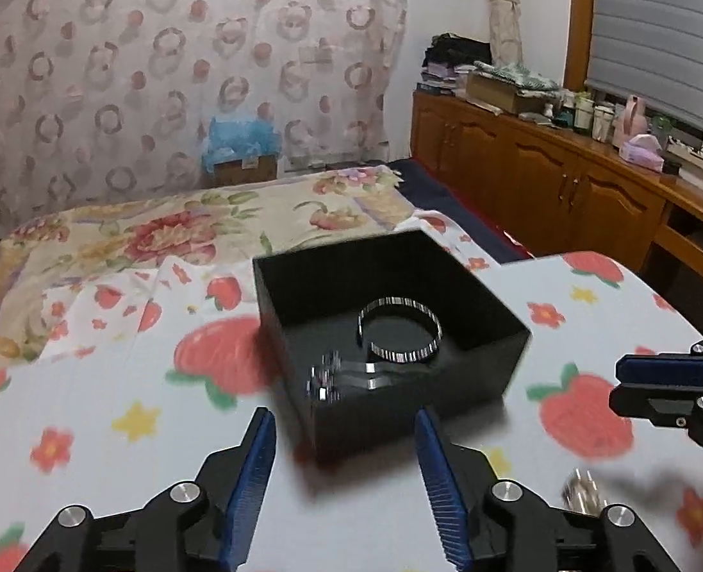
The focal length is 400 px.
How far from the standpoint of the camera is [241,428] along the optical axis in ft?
0.69

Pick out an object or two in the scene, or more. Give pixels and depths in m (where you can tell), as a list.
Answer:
- floral bedspread (194, 227): 1.036 m
- silver bangle (399, 330)
- strawberry-print cloth (104, 447): 0.189 m
- open black box (476, 389): 0.210 m

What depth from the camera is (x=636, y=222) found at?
1051 mm

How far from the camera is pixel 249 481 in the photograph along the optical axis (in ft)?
0.28

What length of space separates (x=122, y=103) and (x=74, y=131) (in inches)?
10.82

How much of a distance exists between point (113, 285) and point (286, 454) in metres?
0.76

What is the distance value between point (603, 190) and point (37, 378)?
152.0 centimetres

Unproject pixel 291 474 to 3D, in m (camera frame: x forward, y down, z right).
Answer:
(0.189, 0.099, -0.031)

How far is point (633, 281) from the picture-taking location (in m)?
0.36

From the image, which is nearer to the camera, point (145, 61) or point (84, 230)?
point (84, 230)

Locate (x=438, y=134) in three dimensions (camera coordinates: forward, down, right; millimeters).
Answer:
(2016, -835, 471)

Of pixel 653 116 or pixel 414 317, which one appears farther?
pixel 653 116

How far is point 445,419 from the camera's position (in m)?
0.22

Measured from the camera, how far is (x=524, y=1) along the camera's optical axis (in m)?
1.57

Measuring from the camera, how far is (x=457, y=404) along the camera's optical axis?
211mm

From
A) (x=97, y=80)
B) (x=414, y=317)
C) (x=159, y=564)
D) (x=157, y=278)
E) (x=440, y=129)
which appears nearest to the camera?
(x=159, y=564)

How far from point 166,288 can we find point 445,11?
2.15 m

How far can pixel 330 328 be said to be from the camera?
284 mm
